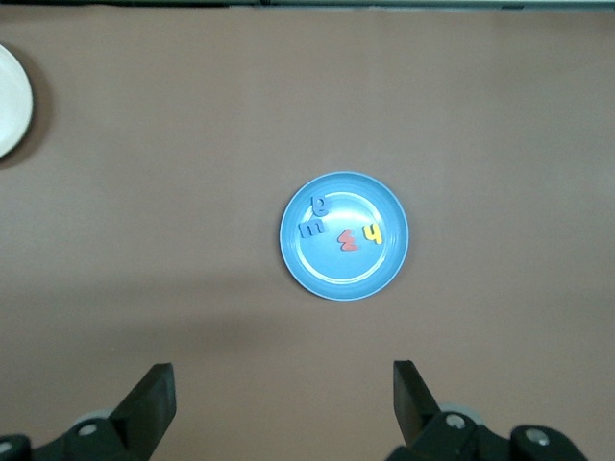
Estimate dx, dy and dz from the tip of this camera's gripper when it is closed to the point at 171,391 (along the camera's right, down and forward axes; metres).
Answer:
(-0.044, 0.003, -0.018)

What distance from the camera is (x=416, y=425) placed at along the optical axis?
117mm

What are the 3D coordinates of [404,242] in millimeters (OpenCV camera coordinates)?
(146, 16, 573)

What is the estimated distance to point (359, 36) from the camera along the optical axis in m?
0.593

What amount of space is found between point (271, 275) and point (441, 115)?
0.375 metres

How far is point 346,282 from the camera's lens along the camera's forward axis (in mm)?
579

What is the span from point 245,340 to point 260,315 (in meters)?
0.046

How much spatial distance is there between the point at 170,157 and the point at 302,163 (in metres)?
0.204

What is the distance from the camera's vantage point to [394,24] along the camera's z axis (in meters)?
0.596

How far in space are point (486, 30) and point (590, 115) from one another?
225mm

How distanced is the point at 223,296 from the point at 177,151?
23.7cm

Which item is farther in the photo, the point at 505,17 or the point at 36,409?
the point at 505,17

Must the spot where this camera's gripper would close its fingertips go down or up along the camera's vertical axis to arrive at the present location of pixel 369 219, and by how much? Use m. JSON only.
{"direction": "up", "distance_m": 0.079}

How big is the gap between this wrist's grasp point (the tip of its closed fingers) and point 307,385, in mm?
461

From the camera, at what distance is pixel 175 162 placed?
0.575m

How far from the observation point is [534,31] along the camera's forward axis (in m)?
0.609

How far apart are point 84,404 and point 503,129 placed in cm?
79.5

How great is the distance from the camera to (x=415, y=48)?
0.598m

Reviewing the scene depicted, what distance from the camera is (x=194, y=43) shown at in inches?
22.70

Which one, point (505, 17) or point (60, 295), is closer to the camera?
point (60, 295)

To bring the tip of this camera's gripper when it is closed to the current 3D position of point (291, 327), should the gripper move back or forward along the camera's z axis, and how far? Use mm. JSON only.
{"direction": "forward", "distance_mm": 422}

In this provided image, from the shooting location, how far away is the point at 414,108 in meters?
0.598

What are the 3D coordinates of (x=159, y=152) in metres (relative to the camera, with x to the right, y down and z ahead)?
(-0.233, -0.124, 0.574)

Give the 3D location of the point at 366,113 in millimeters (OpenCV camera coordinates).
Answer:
(91, -189, 593)
